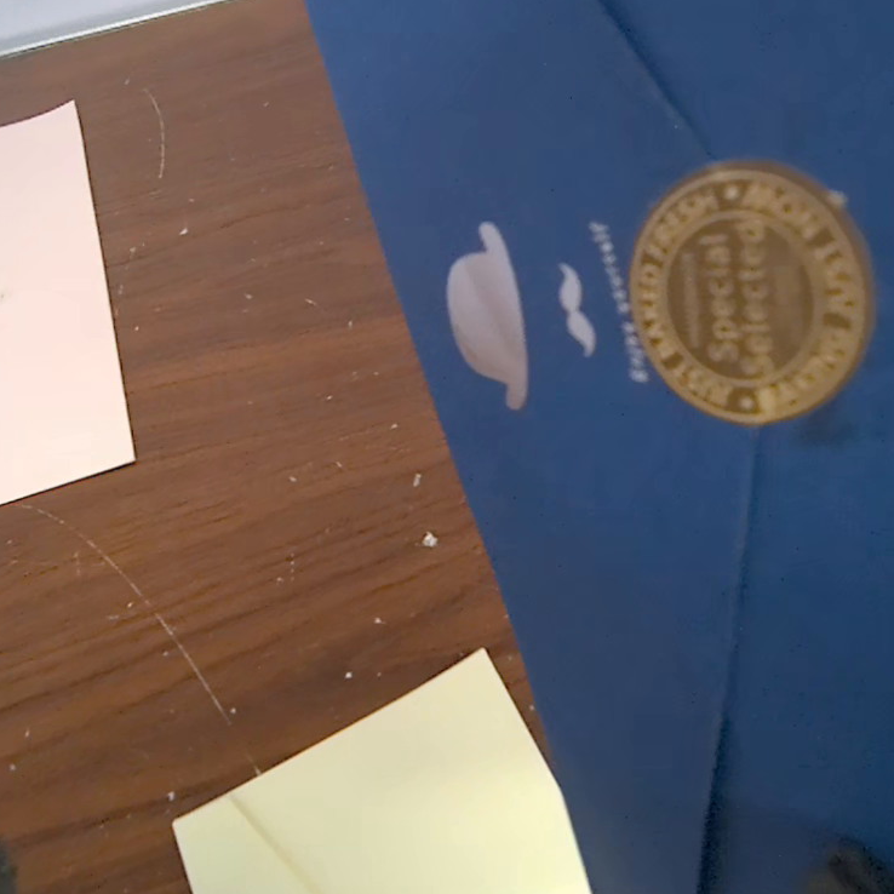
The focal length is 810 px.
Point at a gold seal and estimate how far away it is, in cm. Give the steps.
Pixel: (752, 290)
Edges: (741, 162), (763, 422)
Apparent size = sqrt((763 - 741)^2 + (422 - 162)^2) = 261 px
Actual size: about 2.3 cm
Depth = focal length * actual size / apparent size = 810 * 2.3 / 261 = 7.1 cm
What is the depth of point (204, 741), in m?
0.263
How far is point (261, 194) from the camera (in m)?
0.397
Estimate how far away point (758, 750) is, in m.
0.090
